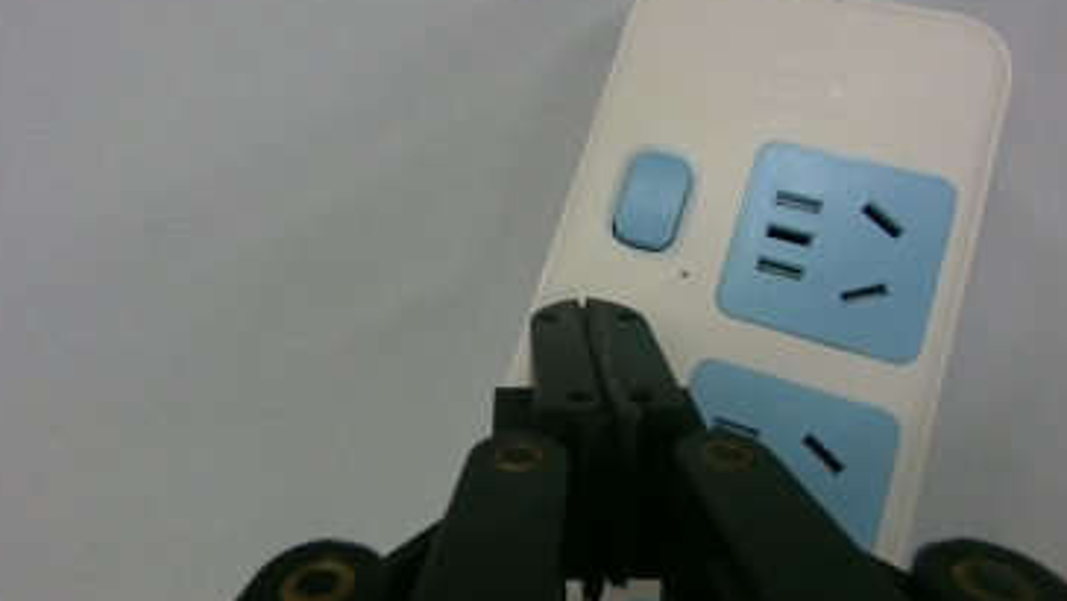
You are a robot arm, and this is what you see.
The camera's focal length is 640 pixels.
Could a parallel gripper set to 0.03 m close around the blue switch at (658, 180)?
yes
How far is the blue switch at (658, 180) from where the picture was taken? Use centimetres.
The blue switch at (658, 180) sits about 11.7 cm away.
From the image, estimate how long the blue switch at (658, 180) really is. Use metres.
Best guess, 0.019 m.
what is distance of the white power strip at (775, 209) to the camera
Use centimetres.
11.3 cm or so.
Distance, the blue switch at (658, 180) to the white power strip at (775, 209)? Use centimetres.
approx 2.1 cm
